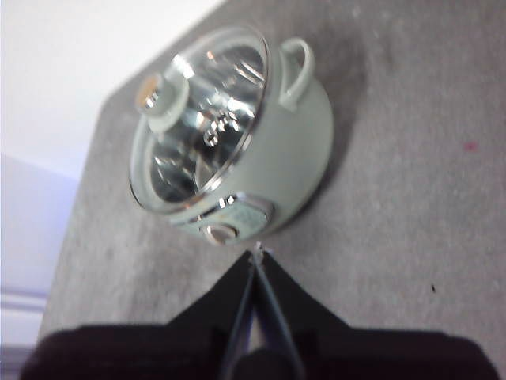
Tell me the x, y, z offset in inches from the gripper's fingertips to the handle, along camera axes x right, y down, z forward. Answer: (1.1, -4.7, 8.3)
